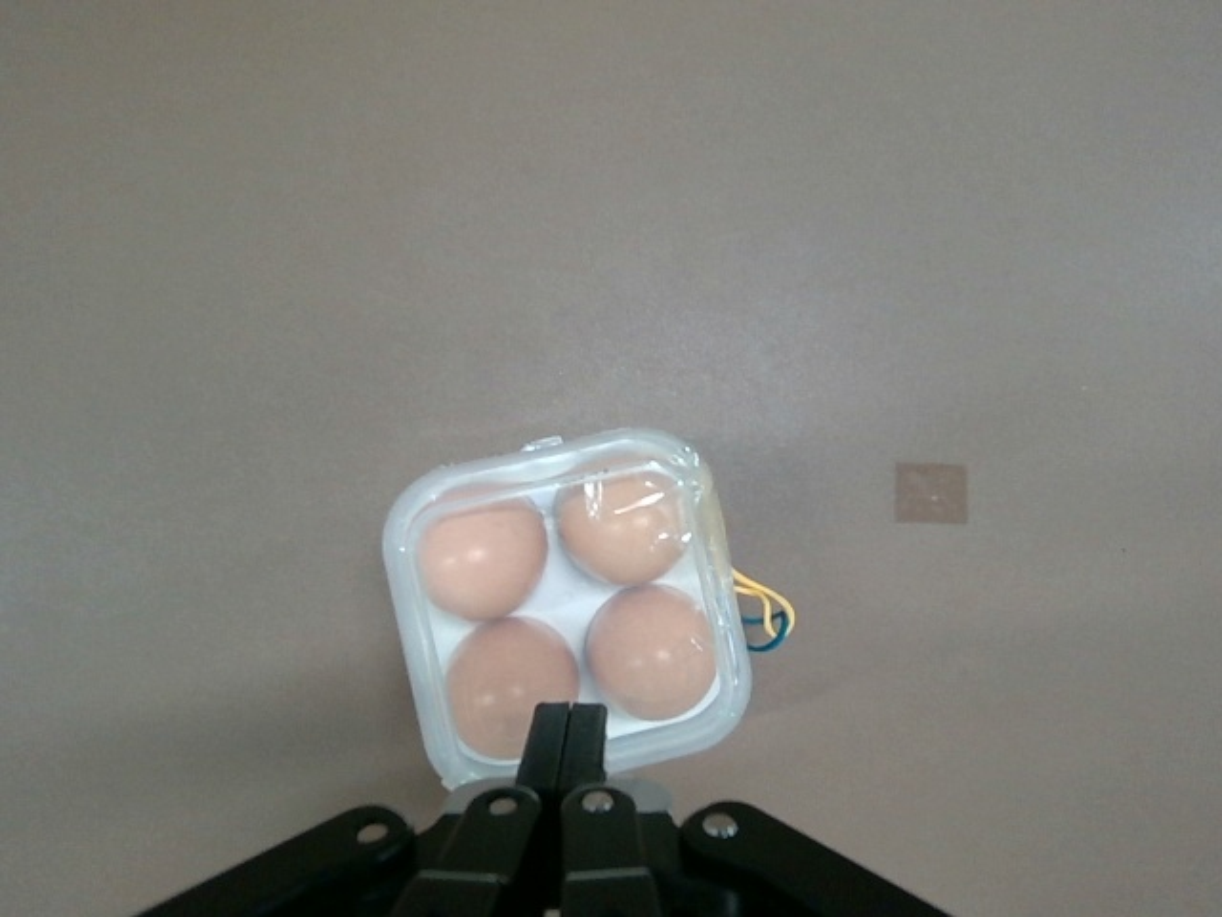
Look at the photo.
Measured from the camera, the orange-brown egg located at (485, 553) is 22.4 centimetres away.
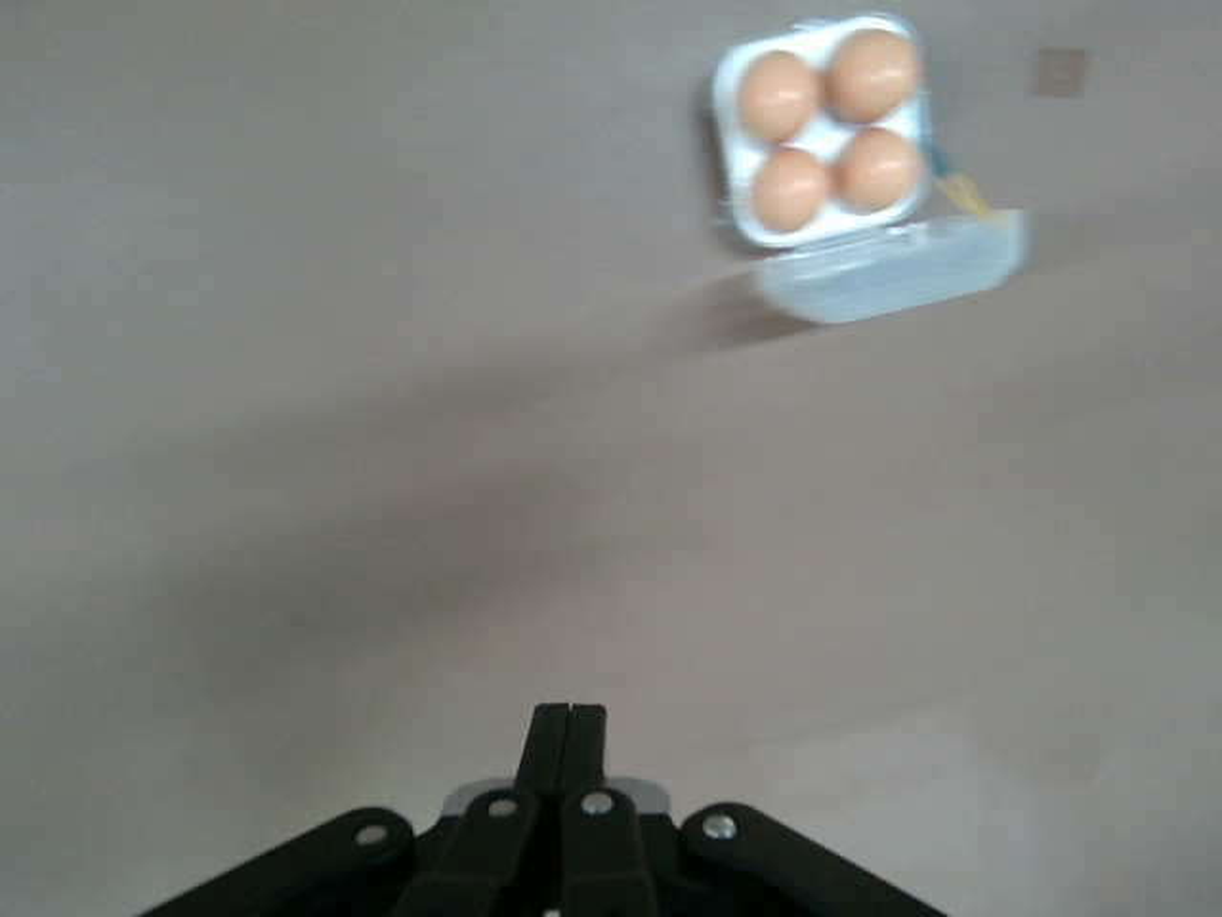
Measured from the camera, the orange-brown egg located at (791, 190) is 37.3 centimetres away.
